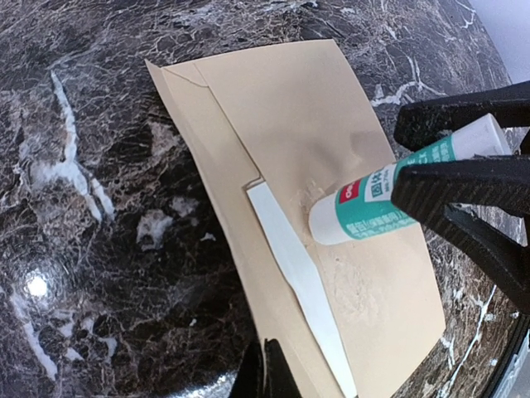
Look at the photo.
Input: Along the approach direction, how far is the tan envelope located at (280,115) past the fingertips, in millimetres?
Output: Looks like 73 mm.
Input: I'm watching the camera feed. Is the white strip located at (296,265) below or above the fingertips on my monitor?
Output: In the image, the white strip located at (296,265) is above the fingertips.
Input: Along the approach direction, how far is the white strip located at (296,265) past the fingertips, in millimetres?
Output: Looks like 37 mm.
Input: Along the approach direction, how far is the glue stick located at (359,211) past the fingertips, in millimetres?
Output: Looks like 25 mm.
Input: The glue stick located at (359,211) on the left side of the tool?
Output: no
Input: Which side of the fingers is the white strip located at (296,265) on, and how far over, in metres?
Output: 0.014 m to the right or so.
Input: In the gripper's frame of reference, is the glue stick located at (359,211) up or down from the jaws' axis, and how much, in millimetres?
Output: The TCP, moving up or down in the gripper's frame to center on the glue stick located at (359,211), needs to go 43 mm up.
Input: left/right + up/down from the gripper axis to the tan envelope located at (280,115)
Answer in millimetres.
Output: Move 8 mm to the right and 70 mm up.
